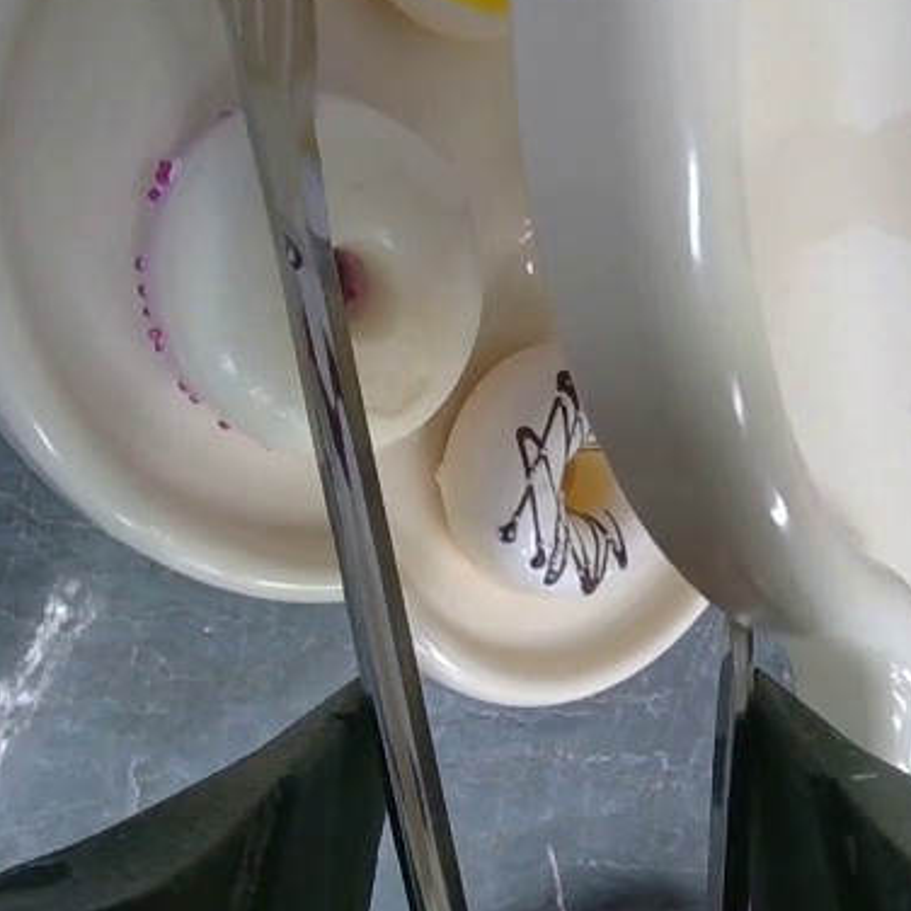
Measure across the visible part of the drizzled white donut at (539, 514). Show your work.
True size ≈ 5.9 cm
Opposite edges: (478, 387), (579, 594)
Apparent size = √((579 - 478)² + (594 - 387)²) = 230 px
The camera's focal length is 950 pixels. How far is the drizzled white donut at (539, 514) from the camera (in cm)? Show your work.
Depth = focal length · true size / apparent size = 950 · 5.9 / 230 = 24.4 cm
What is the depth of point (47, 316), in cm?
16.7
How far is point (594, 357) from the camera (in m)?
0.086
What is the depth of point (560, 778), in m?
0.319
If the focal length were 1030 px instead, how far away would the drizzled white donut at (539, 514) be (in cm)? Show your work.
Depth = focal length · true size / apparent size = 1030 · 5.9 / 230 = 26.4 cm
